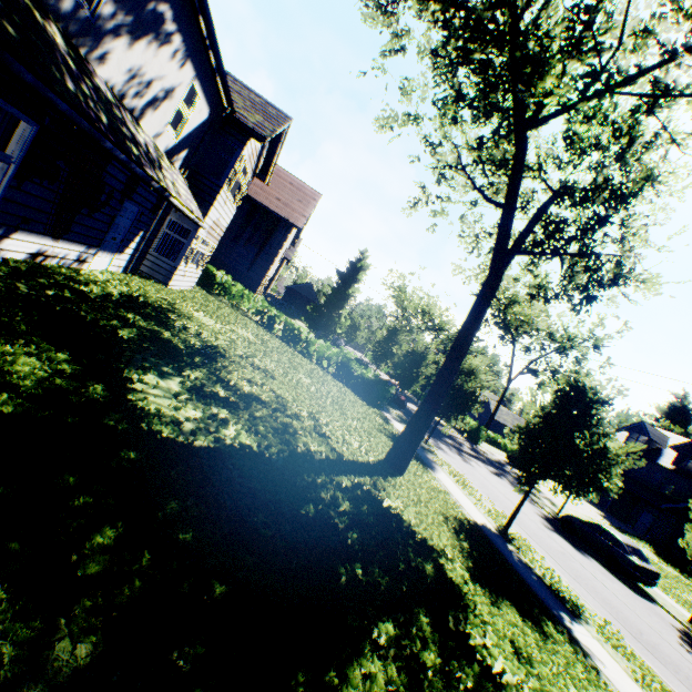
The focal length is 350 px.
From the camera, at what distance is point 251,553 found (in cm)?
368

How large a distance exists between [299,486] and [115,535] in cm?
334

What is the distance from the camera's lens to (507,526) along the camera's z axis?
550 inches

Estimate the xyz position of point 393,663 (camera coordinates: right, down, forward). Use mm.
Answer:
(481, 3241, 3605)

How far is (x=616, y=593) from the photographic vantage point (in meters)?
14.4

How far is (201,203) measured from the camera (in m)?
13.4

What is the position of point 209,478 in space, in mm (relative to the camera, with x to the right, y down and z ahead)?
(-1723, 1671, 4459)

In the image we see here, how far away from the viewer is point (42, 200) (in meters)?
7.02

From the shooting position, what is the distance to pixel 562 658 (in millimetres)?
7089

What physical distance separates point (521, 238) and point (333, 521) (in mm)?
11344

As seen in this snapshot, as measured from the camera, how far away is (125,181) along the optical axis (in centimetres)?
938

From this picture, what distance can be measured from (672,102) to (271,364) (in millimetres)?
14238

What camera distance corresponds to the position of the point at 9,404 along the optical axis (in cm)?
347

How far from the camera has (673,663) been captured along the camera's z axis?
35.2ft

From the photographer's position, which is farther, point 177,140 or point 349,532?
point 177,140

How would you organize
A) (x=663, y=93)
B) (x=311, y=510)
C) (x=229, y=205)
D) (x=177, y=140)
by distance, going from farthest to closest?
(x=229, y=205) > (x=177, y=140) > (x=663, y=93) > (x=311, y=510)

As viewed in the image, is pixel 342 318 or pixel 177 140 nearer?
pixel 177 140

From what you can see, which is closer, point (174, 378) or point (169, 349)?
point (174, 378)

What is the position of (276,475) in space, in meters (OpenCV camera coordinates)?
(-1.11, 2.07, 5.66)

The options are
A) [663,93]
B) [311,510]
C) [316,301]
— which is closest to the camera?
[311,510]

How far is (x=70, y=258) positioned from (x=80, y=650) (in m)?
9.52

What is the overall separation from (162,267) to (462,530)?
13860 mm

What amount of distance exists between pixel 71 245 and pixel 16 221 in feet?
6.73
